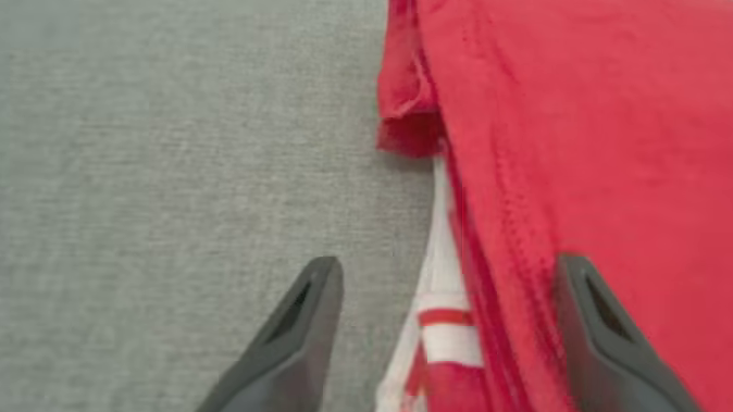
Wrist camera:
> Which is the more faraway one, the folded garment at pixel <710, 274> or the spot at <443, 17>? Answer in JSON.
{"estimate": "spot at <443, 17>"}
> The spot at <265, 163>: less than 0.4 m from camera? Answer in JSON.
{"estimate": true}
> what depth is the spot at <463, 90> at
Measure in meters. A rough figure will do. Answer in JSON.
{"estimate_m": 0.14}
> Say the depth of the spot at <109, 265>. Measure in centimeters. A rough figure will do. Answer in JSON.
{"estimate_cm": 14}
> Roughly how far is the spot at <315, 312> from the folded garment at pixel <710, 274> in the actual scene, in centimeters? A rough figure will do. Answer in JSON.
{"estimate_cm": 9}
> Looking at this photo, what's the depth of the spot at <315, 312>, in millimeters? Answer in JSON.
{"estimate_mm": 93}
